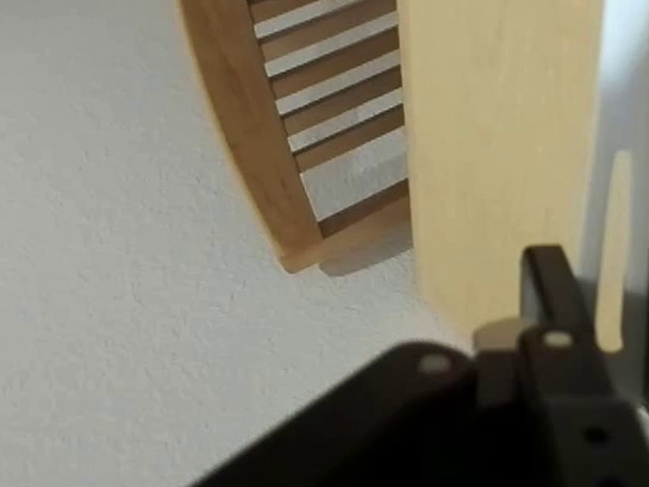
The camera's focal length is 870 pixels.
**Question:** Which lies at a shorter distance from the camera: the spot at pixel 573,370 or the spot at pixel 17,173?
**Answer:** The spot at pixel 573,370

**Question:** What distance separates the spot at pixel 495,207 from the spot at pixel 354,166 in inches?
**Answer:** Around 14.4 inches

**Question:** Which is further off, the spot at pixel 249,19 or the spot at pixel 110,154?
**Answer:** The spot at pixel 110,154

**Question:** Is the spot at pixel 182,66 more remote from the camera than the spot at pixel 354,166?
**Answer:** Yes

**Question:** Estimate how far from the lens the spot at pixel 495,207 is. I need it in inches.
**Answer:** Around 29.4 inches

**Question:** How far is the spot at pixel 573,370 to the spot at pixel 249,19 in inches?
**Answer:** Around 30.4 inches

**Question:** Based on this photo, what's the distance between the spot at pixel 182,66 and the spot at pixel 17,173 in inches?
**Answer:** Around 10.9 inches

